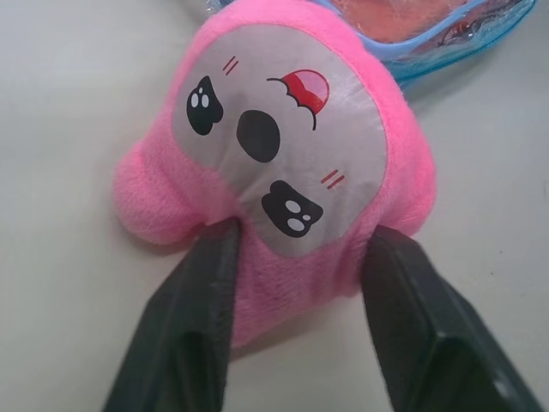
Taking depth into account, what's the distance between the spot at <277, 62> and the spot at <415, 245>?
Approx. 5.7 cm
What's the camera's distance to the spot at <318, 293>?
Approx. 9.1 cm
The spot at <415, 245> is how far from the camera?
Approx. 7.9 cm
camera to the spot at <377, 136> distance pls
Approx. 8.2 cm
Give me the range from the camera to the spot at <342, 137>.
Approx. 8.2 cm
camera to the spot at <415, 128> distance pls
Approx. 9.2 cm
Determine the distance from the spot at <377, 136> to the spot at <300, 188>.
Approx. 2.3 cm
